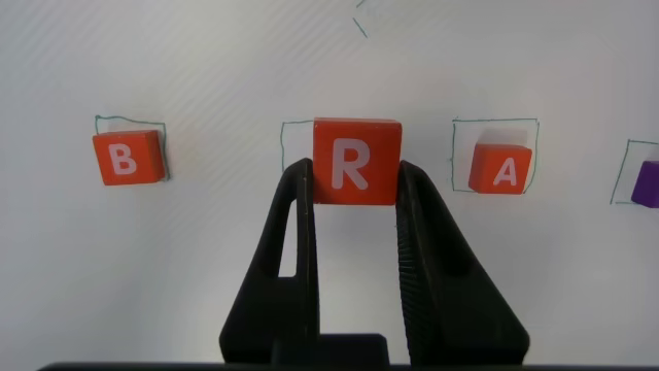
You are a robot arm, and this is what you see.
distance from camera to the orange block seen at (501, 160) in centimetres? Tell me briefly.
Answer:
Looks like 20.3 cm.
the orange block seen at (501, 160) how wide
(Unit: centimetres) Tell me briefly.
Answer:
Probably around 3.3 cm.
